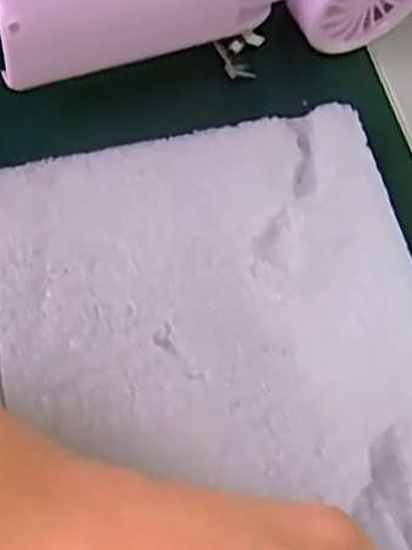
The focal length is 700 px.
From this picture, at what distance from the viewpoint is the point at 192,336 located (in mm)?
235

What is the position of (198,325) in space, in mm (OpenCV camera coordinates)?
(-3, 17, 236)

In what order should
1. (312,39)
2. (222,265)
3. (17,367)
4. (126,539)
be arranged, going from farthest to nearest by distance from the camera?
(312,39), (222,265), (17,367), (126,539)

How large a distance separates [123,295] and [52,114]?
0.156 m

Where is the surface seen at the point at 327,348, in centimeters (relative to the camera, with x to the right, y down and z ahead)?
(4.0, 2.5, 23.6)

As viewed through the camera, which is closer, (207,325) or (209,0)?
(207,325)

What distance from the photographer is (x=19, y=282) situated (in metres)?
0.235

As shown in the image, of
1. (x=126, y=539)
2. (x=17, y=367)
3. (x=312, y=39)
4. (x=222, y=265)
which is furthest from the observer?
(x=312, y=39)

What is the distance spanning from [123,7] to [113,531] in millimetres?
177

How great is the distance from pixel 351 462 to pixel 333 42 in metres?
0.166

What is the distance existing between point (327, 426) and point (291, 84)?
0.147 m

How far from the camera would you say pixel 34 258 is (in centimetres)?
23.8

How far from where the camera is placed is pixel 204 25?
271 mm

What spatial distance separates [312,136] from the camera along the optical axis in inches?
10.70

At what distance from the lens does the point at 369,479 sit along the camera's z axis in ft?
0.731

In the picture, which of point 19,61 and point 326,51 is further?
point 326,51

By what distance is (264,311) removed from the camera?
238 mm

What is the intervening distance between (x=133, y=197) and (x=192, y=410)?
0.262 feet

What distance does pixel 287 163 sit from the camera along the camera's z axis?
0.265 metres

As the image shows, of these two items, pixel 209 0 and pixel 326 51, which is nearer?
pixel 209 0

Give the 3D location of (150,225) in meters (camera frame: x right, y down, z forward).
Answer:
(-0.020, -0.017, 0.250)

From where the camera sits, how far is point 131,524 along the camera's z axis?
0.152m

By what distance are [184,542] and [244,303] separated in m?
0.104
